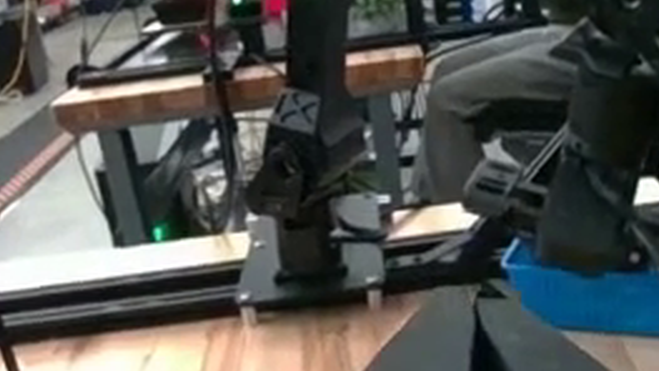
the surface at [18, 229] camera range:
337 cm
the surface at [16, 307] camera range:
76 cm
the surface at [489, 274] camera range:
69 cm
the surface at [627, 352] camera range:
57 cm
the surface at [384, 319] camera range:
67 cm
